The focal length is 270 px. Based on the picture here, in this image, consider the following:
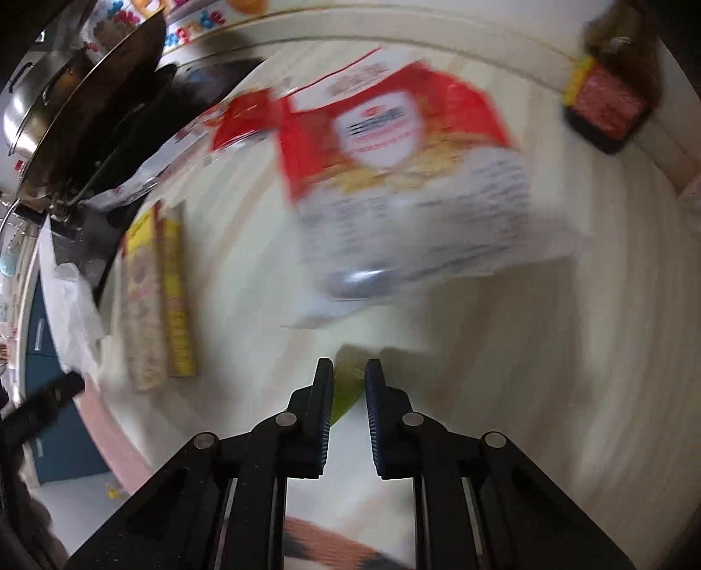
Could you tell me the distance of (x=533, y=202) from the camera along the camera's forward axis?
13.4 centimetres

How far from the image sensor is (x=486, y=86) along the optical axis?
0.160 metres

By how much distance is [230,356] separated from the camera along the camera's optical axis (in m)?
0.154

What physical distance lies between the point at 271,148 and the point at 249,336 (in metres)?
0.142

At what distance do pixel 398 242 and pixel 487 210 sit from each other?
0.054m

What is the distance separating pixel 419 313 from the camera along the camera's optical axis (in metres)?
0.136

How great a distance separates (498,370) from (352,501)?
108 millimetres

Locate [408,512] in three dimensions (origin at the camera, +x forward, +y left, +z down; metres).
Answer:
(0.114, -0.035, 0.121)

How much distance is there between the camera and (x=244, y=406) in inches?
5.74

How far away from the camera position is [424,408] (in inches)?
4.97

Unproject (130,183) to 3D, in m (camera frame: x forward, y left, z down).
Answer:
(0.195, 0.227, -0.120)

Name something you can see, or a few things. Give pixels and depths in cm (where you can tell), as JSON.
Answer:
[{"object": "small green scrap", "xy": [346, 390], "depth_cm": 12.8}, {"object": "big red-and-white plastic bag", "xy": [408, 176], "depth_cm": 14.5}, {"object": "dark pan", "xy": [92, 105]}, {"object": "cream countertop", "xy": [570, 351], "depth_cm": 11.4}, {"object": "yellow box", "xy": [175, 298], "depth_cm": 16.1}, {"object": "red label", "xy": [609, 105]}]

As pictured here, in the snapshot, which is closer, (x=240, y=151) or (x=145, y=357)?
(x=145, y=357)

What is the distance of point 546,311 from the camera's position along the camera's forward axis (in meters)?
0.122

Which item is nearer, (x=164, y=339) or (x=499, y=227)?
(x=499, y=227)

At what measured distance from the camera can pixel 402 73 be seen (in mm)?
147

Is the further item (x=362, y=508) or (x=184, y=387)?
(x=184, y=387)

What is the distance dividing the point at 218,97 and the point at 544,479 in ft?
1.292
